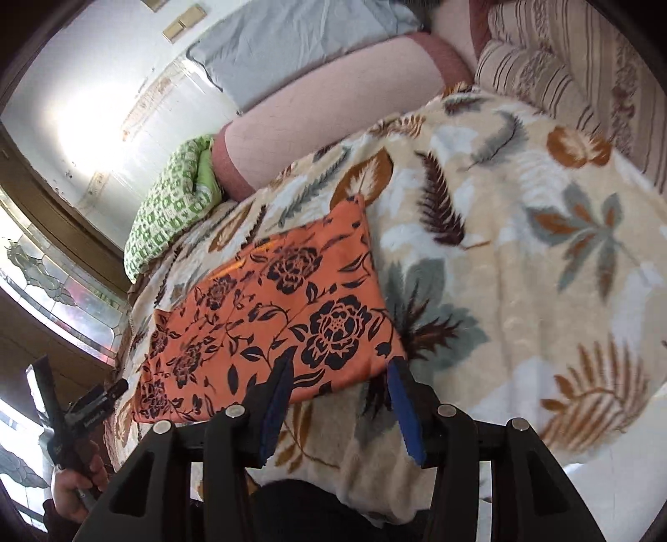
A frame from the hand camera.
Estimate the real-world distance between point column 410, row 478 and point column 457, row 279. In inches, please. Approx. 7.0 in.
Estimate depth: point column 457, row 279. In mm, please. Approx. 218 mm.
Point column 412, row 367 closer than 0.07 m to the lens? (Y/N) N.
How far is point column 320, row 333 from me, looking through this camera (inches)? Approx. 9.1 in.
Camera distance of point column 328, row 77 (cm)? Approx. 49.1 cm.
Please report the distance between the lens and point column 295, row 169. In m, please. Approx. 0.566 m.
